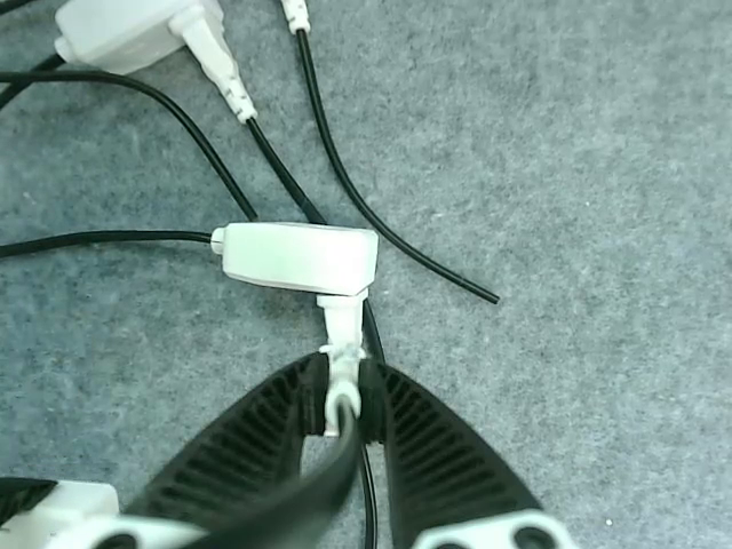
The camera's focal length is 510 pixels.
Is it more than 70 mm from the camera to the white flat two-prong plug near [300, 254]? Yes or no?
Yes
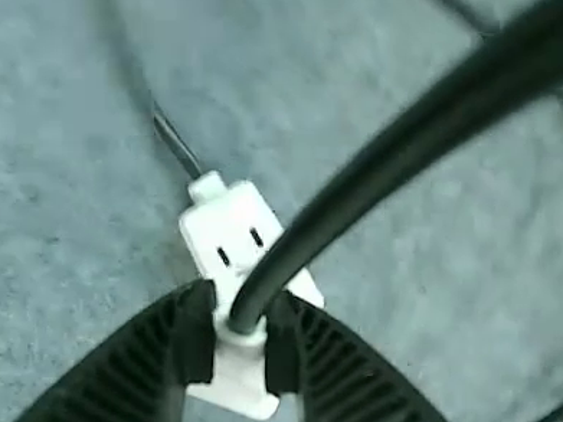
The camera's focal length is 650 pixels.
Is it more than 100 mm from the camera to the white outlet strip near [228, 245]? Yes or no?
Yes
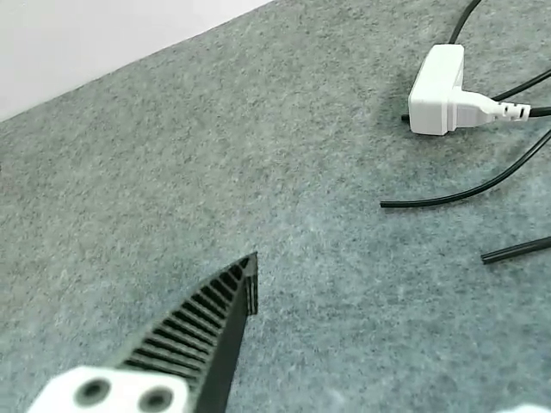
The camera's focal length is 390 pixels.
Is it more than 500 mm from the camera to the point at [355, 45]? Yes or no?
No
